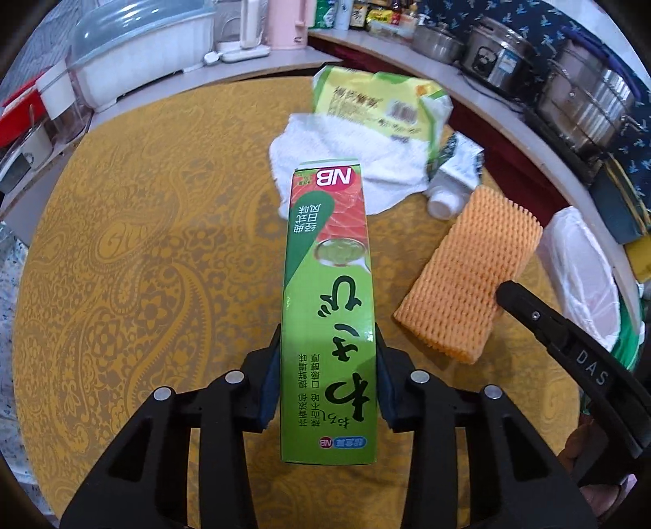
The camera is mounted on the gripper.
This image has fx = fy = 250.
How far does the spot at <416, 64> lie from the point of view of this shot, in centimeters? 47.5 cm
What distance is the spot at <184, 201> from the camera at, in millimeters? 208 mm
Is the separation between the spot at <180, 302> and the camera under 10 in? yes
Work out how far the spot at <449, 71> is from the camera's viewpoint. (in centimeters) 52.2 cm
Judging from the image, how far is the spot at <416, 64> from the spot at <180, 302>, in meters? 0.725 m
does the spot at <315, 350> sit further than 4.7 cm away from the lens yes
